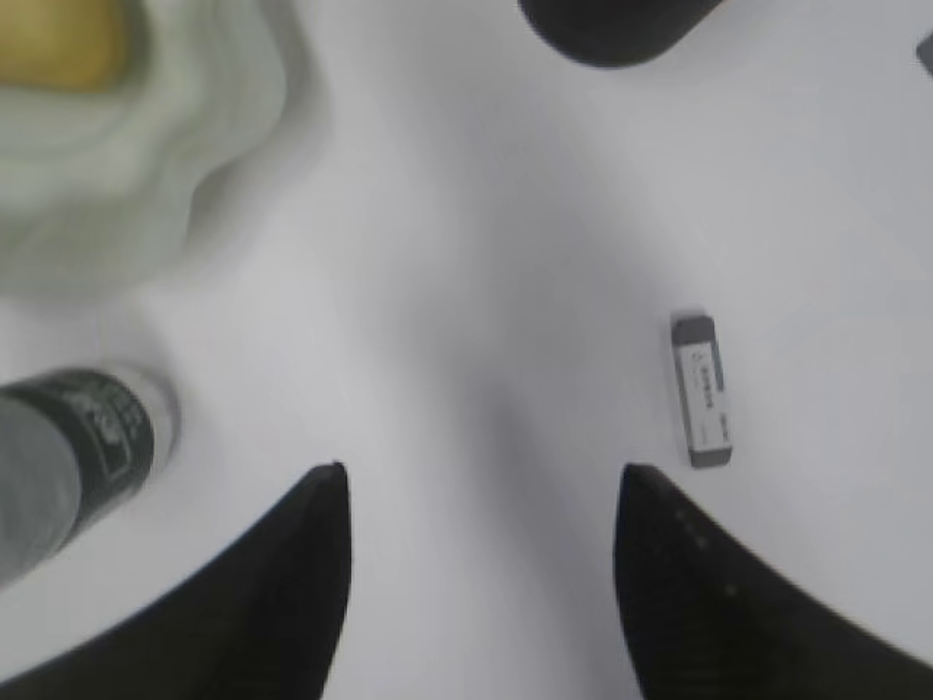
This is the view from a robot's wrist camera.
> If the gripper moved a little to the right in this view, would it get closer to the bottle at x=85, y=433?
no
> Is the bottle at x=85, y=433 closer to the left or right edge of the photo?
left
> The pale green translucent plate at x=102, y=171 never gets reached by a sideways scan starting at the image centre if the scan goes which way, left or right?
right
